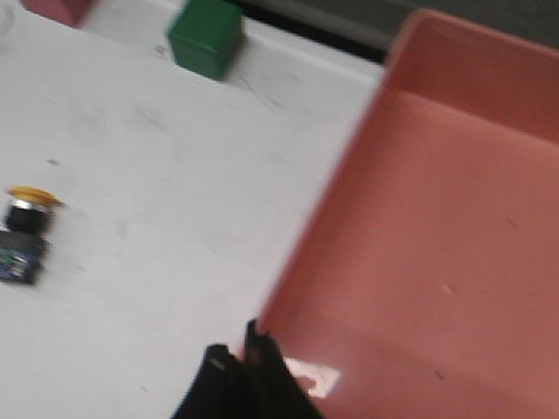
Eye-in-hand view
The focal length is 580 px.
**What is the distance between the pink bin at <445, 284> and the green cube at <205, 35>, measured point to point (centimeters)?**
The Euclidean distance from the pink bin at <445, 284> to the green cube at <205, 35> measures 27.5 cm.

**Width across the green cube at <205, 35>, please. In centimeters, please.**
Measured across, the green cube at <205, 35> comes to 6.0 cm.

